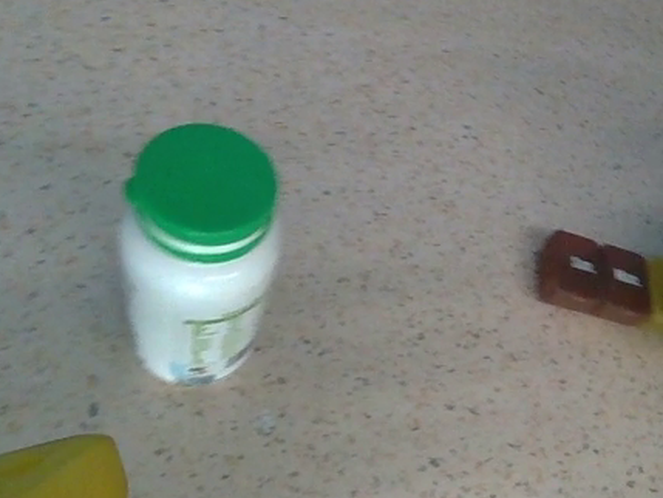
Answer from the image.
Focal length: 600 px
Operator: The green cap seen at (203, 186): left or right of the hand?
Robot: left
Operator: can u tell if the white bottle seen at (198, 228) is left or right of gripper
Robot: left
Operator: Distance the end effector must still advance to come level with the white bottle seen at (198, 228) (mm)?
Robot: 77
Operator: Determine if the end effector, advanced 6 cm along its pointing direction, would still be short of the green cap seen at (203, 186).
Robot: Yes.
